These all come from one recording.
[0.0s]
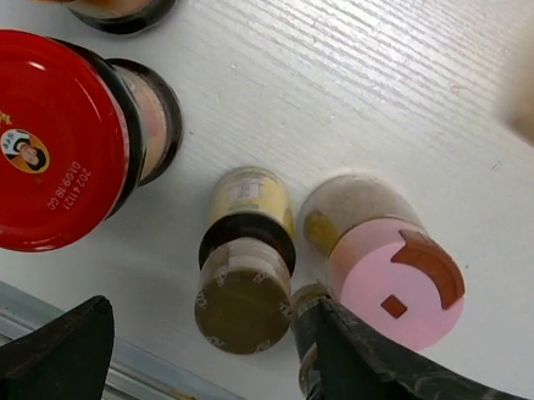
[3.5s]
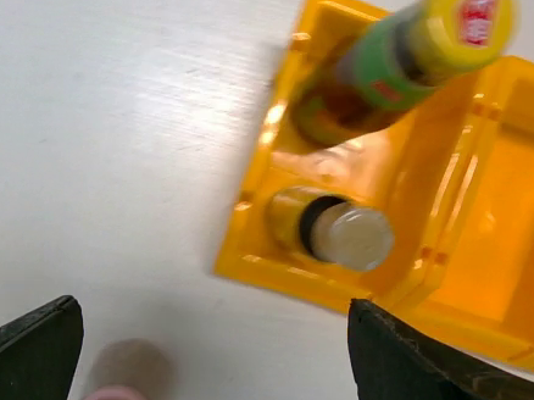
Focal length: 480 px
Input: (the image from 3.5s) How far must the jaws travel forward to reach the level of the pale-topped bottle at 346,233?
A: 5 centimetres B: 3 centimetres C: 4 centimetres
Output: A
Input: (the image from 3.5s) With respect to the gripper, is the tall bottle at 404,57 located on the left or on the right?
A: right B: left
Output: A
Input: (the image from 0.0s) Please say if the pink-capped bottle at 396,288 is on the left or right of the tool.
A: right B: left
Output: A
